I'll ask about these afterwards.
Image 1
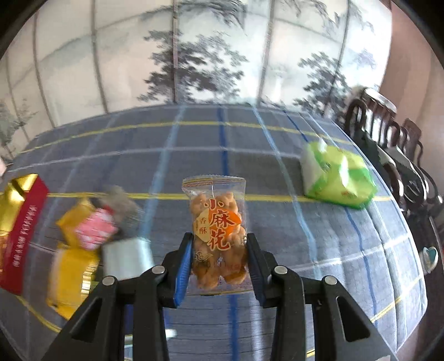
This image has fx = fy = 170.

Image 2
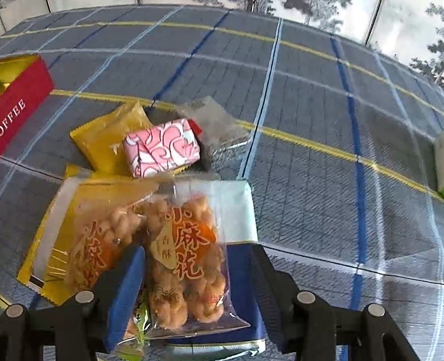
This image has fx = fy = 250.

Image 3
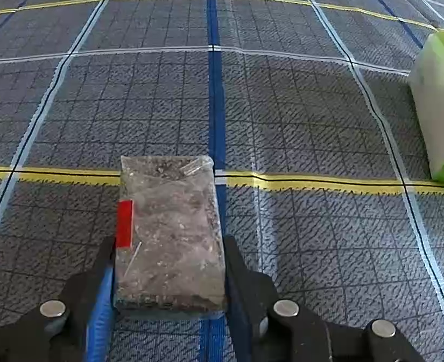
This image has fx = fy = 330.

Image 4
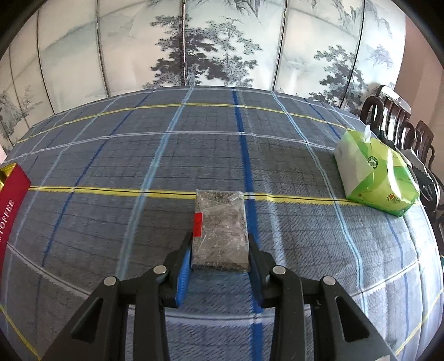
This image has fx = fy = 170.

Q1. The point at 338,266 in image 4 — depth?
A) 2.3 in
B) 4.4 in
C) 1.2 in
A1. B

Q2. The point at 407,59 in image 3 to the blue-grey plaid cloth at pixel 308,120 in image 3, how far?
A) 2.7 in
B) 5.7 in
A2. B

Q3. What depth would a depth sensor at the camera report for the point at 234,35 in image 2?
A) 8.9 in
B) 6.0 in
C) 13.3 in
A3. C

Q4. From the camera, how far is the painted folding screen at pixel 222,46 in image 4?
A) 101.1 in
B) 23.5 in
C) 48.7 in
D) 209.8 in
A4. B

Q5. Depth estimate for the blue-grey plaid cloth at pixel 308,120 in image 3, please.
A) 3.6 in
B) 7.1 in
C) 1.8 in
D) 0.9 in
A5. B

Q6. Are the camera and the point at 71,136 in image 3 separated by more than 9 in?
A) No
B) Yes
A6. A

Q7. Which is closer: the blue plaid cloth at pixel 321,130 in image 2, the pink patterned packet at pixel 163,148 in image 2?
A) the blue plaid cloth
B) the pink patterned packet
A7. B

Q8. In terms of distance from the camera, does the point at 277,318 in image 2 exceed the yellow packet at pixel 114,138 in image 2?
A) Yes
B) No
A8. B

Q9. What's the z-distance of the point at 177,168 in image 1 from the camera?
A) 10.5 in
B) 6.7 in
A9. A

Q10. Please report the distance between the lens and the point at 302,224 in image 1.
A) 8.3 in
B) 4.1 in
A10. A

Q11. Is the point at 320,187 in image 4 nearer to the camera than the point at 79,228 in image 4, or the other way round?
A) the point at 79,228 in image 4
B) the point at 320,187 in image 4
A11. A

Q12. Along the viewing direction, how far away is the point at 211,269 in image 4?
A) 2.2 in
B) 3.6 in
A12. B

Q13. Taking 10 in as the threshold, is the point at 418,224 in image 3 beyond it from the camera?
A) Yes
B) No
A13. B

